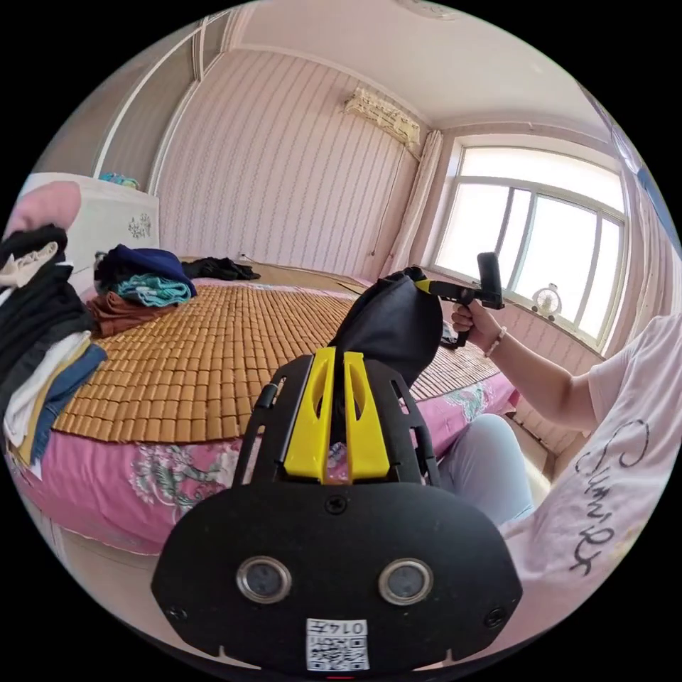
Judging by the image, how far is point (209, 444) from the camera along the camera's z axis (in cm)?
24.8

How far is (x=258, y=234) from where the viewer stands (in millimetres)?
1828

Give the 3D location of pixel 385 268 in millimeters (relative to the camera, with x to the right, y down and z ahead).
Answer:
(593, -1097, 2613)

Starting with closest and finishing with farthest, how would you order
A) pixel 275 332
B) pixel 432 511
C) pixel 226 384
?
pixel 432 511
pixel 226 384
pixel 275 332

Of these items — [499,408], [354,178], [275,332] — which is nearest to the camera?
[275,332]

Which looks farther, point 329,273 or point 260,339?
point 329,273

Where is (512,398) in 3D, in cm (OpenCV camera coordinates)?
(116.3, 34.0, 105.4)

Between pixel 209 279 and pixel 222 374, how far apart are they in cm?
94.5

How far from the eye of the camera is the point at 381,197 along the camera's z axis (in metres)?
2.109

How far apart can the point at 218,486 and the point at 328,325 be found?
67.8 cm

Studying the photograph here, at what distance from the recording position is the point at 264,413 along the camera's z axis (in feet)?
0.256

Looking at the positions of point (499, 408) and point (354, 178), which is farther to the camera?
point (354, 178)

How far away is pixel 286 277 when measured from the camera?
152.5 centimetres

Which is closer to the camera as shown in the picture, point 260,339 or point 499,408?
point 260,339

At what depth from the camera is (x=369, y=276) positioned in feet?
8.798

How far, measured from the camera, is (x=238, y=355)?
453mm

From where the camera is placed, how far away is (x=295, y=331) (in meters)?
0.674

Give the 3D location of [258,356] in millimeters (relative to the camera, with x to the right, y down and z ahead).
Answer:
(-210, 20, 478)

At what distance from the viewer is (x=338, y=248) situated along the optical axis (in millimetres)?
2282

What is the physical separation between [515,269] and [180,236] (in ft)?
11.410

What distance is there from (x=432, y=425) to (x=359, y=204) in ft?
8.325

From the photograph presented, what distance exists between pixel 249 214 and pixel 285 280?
3.485 ft

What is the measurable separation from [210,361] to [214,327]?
19.2 centimetres
